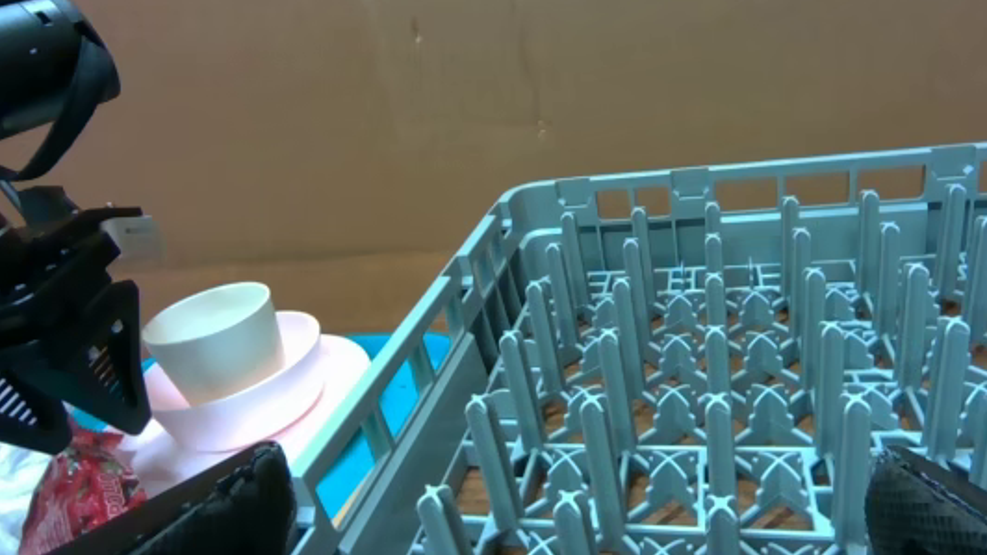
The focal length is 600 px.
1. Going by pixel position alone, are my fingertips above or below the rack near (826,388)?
below
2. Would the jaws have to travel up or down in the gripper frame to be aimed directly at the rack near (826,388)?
down
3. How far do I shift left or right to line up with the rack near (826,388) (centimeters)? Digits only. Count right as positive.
12.0
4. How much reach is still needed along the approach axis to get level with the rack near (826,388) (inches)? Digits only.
6.6
